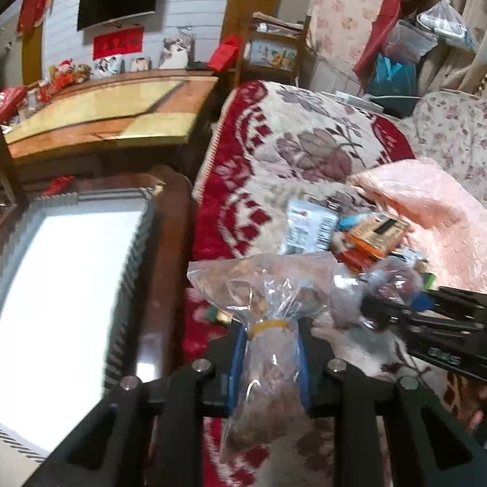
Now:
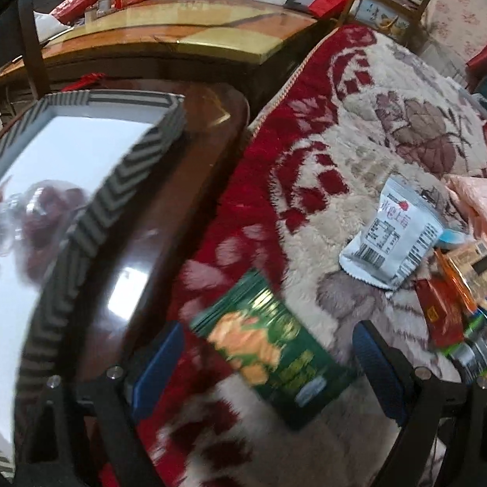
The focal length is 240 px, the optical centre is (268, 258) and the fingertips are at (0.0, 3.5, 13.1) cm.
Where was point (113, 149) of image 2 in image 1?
[110, 235]
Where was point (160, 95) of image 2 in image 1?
[134, 191]
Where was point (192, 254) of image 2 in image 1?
[188, 285]
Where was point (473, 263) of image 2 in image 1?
[375, 229]
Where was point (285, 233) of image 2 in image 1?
[240, 256]
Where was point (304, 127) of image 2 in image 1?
[231, 185]
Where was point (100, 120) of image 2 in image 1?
[89, 216]
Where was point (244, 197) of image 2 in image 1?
[207, 244]
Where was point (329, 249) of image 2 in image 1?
[269, 256]
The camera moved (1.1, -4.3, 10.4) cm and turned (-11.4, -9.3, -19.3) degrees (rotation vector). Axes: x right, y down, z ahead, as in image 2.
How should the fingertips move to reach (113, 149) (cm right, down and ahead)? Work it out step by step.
Same point in image 1: (110, 235)
Lens distortion: too large to triangulate
Estimated depth ~ 16.7 cm
Right of the camera ~ -14.0 cm
Down from the camera ~ -9.8 cm
Offset = (right, down, depth) - fingertips = (-14.0, -9.8, 16.7) - (0.0, 3.5, 13.1) = (-14.0, -13.3, 3.6) cm
Would the fingertips close on that exact spot? no
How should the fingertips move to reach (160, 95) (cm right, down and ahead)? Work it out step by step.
Same point in image 1: (134, 191)
Lens distortion: too large to triangulate
Estimated depth ~ 15.7 cm
Right of the camera ~ -9.3 cm
Down from the camera ~ -14.0 cm
Offset = (right, down, depth) - fingertips = (-9.3, -14.0, 15.7) - (0.0, 3.5, 13.1) = (-9.3, -17.5, 2.6) cm
Would the fingertips close on that exact spot? no
